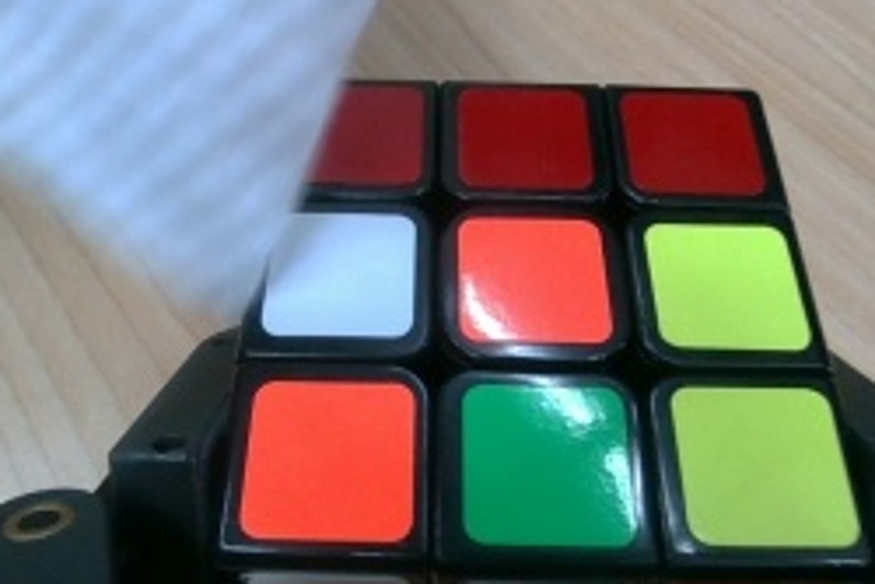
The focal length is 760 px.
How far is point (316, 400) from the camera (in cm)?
6.1
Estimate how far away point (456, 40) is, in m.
0.18
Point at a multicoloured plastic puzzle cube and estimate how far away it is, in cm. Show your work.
Location: (537, 452)
Edge pixels: (239, 367), (827, 367)
Size in pixels = 827 - 239 = 588 px
Actual size ≈ 4.9 cm
Distance from the camera = focal length · actual size / size in pixels = 760 · 4.9 / 588 = 6.3 cm
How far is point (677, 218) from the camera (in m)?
0.07
